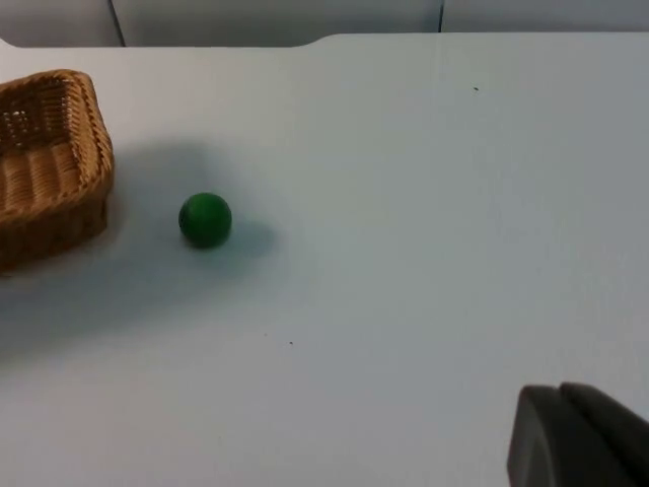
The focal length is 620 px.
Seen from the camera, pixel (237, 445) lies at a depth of 41.1cm.
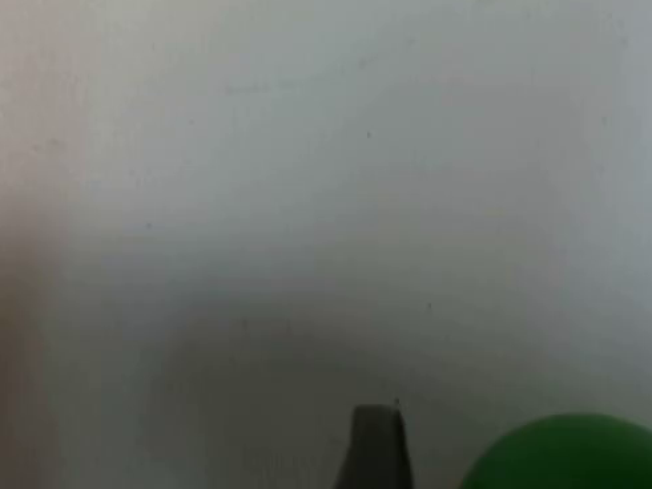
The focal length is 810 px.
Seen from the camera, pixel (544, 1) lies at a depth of 16.6cm.
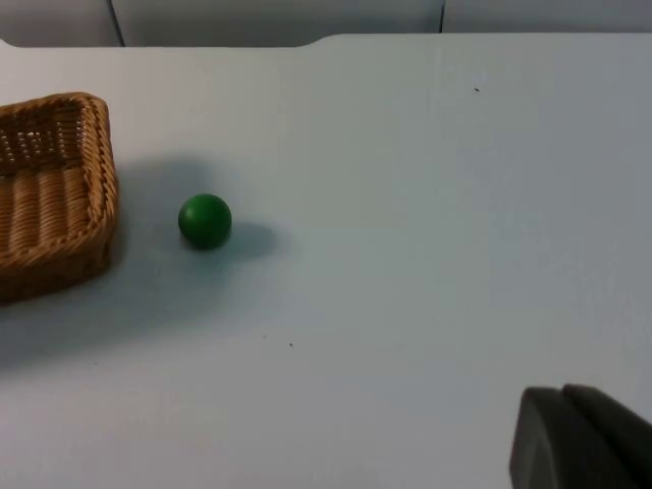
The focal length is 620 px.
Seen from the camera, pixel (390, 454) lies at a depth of 40.4cm.
